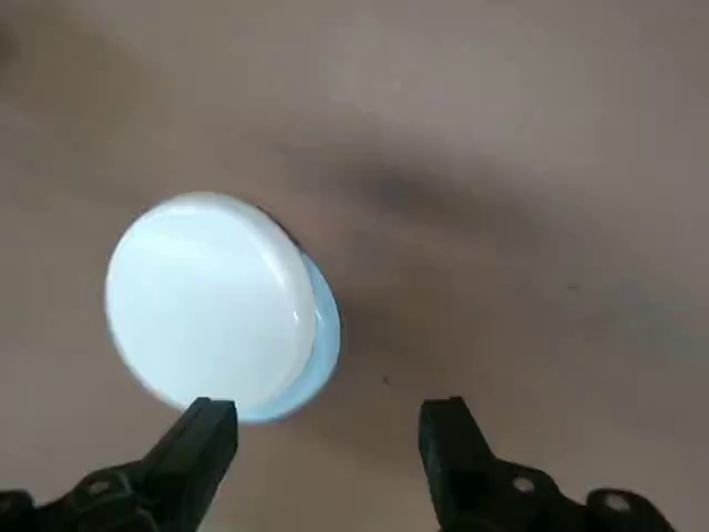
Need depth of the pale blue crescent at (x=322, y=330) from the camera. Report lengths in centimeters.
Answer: ~33.2 cm
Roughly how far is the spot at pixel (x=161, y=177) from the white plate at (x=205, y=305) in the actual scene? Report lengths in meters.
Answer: ~0.106 m
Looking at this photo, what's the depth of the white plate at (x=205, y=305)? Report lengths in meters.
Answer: ~0.329 m
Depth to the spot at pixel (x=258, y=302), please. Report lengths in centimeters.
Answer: ~31.9 cm
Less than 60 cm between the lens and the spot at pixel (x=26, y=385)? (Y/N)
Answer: Y
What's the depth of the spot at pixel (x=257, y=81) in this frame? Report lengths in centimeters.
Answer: ~30.0 cm
